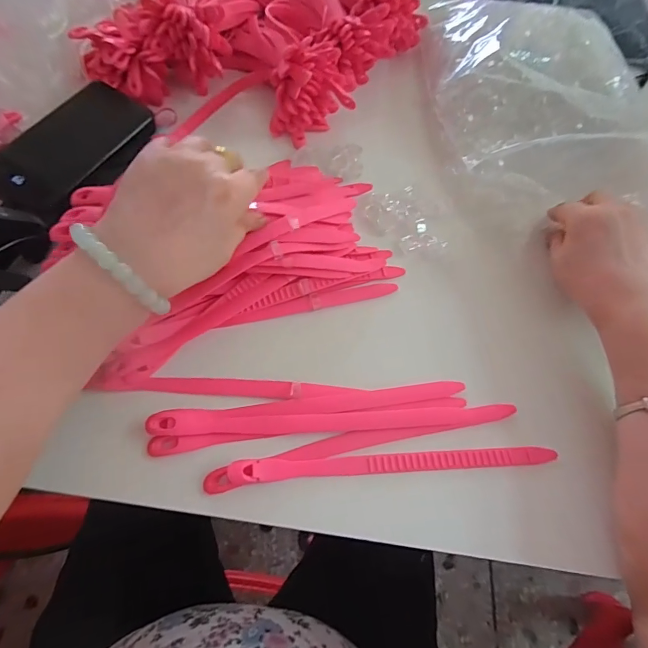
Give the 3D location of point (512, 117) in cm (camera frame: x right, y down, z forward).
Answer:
(20.6, -22.9, 43.2)

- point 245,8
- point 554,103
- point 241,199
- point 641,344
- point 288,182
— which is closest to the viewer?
point 241,199

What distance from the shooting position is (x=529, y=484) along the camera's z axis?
0.28 metres

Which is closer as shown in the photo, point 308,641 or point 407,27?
point 308,641

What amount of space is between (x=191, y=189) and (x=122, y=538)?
0.42m

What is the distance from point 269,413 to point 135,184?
6.80 inches

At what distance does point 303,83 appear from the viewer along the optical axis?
37.3 centimetres

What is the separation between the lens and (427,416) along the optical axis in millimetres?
299

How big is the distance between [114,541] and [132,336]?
29.6cm

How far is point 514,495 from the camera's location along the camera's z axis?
11.02 inches

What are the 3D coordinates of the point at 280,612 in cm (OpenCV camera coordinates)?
(-3.6, 23.1, 33.0)

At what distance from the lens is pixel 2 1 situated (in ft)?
1.23

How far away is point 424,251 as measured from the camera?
1.204 feet

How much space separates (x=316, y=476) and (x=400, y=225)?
9.28 inches

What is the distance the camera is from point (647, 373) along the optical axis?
0.903 ft

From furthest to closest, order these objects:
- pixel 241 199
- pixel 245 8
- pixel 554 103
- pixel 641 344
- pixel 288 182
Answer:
1. pixel 245 8
2. pixel 554 103
3. pixel 288 182
4. pixel 641 344
5. pixel 241 199

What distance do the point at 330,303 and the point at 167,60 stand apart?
0.34m

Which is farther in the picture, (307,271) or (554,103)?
(554,103)

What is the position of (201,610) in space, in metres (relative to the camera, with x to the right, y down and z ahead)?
(-0.098, 0.227, 0.325)

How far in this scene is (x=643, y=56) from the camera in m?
0.56

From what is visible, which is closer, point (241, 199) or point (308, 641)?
point (241, 199)

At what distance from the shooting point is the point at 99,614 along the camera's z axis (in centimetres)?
41.8

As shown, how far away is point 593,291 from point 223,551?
36.23 inches
